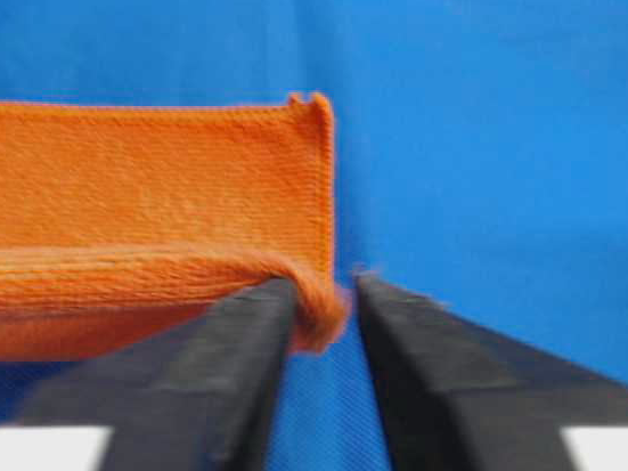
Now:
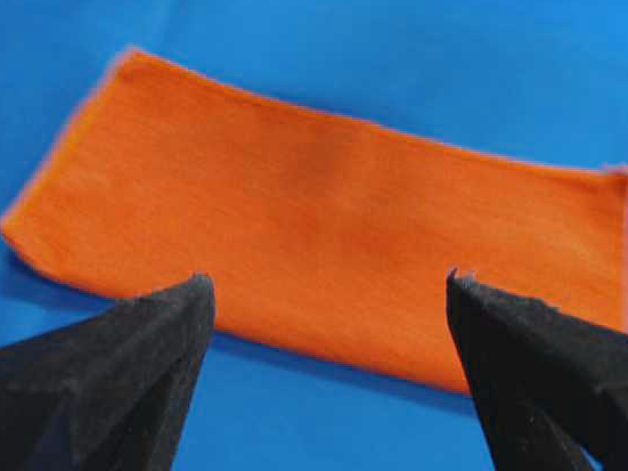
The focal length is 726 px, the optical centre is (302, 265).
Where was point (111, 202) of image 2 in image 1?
out of view
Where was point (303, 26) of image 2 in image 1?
out of view
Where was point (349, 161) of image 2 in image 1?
out of view
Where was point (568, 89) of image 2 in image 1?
out of view
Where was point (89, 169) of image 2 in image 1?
out of view
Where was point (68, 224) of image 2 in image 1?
out of view
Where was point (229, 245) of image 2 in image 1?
out of view
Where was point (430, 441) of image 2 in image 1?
out of view
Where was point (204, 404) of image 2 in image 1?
out of view
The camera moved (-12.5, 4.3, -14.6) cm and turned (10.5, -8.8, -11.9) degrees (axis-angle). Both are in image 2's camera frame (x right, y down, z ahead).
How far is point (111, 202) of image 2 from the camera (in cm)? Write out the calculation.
In image 1: out of view, so can't triangulate
Depth by eye ~ 36.6 cm
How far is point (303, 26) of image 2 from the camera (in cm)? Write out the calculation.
In image 1: out of view, so can't triangulate
Depth by eye ~ 45.7 cm
